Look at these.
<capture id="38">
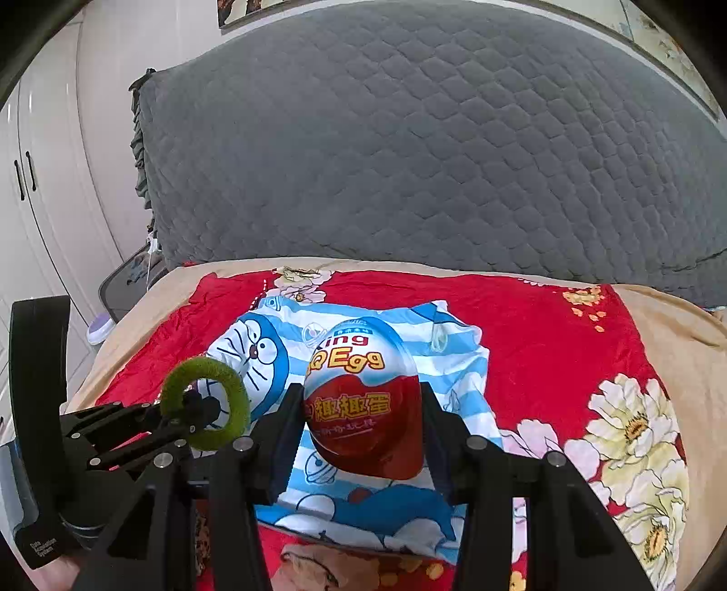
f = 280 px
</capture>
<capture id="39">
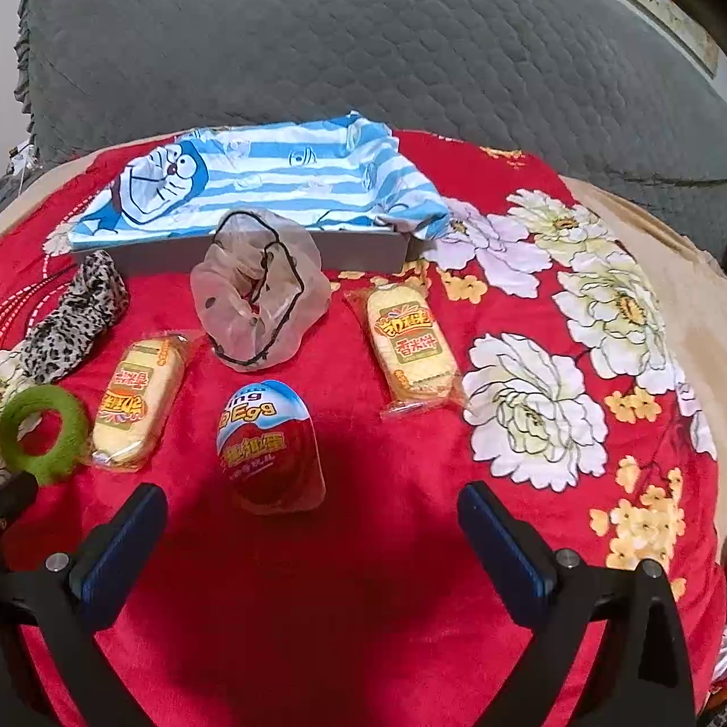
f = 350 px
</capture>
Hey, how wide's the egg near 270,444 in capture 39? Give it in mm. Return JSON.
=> {"estimate_mm": 45}
